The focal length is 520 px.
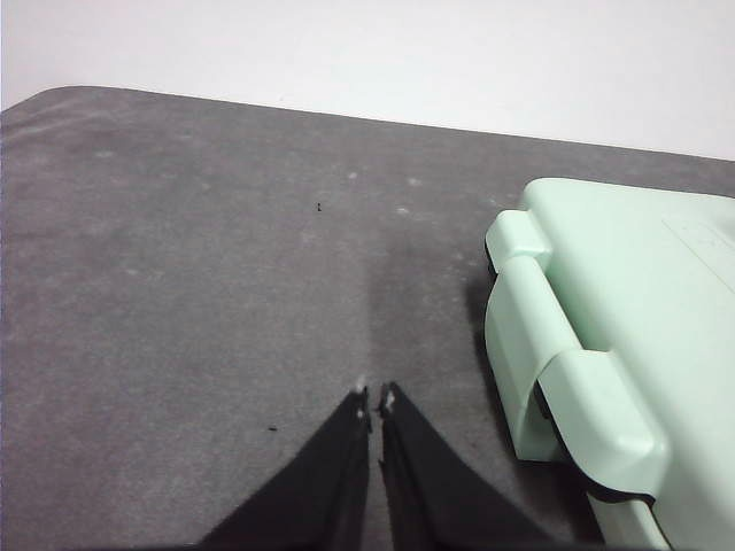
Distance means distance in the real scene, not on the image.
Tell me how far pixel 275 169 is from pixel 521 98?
1.194 feet

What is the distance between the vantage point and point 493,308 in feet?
0.950

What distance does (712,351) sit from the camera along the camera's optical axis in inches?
7.98

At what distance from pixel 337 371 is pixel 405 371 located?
0.040 metres

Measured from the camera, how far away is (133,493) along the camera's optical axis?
22.0 cm

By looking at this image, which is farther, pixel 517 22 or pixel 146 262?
pixel 517 22

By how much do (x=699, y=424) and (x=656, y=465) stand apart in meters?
0.020

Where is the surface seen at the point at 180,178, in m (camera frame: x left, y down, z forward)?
(0.176, -0.088, 0.472)

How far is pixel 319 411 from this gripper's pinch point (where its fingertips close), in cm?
15.4

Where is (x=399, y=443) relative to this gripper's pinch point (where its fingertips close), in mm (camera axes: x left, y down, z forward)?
(-3, 0, -31)

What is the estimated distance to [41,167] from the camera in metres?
0.458

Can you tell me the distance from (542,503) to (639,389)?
8.0 centimetres

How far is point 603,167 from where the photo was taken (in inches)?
25.50

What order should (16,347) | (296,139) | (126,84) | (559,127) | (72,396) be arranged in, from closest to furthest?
(72,396)
(16,347)
(296,139)
(126,84)
(559,127)

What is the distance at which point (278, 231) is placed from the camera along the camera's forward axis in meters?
0.416

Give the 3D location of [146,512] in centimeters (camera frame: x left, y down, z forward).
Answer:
(9.4, 9.7, 21.4)

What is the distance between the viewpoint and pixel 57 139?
51.1cm

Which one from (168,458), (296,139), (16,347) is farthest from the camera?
(296,139)

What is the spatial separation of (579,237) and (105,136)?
1.571 feet

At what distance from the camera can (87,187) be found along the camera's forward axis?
43.6 centimetres

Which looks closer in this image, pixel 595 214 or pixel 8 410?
pixel 8 410

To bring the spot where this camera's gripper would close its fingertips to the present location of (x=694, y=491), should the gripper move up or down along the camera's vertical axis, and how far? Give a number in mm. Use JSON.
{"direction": "down", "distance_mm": 38}

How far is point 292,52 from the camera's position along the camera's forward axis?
2.135ft

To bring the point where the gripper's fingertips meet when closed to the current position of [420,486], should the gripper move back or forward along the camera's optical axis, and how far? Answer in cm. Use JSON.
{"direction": "back", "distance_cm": 4.5}

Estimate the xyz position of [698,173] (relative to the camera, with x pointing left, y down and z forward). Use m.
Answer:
(-0.412, -0.131, 0.670)

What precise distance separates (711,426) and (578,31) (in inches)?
23.79

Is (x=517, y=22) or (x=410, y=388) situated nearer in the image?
(x=410, y=388)
